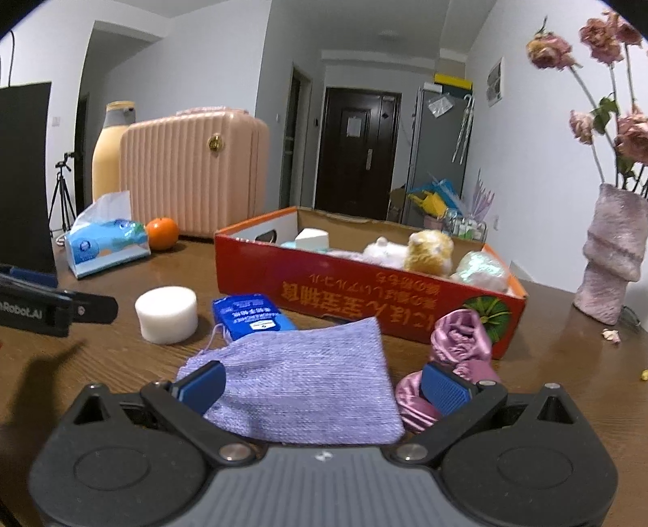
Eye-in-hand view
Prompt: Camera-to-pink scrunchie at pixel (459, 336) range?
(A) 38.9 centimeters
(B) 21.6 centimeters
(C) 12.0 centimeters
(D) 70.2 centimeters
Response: B

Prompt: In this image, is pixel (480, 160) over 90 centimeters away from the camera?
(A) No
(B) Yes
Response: B

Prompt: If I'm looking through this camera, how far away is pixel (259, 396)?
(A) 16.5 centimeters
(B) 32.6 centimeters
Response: A

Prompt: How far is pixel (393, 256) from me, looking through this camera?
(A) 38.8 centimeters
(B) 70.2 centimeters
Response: A

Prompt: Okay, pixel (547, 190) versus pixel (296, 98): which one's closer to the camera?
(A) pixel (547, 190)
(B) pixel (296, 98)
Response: A

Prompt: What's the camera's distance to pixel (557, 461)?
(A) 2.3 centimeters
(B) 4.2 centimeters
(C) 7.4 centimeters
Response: B

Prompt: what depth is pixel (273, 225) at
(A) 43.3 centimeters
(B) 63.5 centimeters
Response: A

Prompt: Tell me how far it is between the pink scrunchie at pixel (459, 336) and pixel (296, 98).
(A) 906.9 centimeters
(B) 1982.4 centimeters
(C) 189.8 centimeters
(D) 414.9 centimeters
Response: D

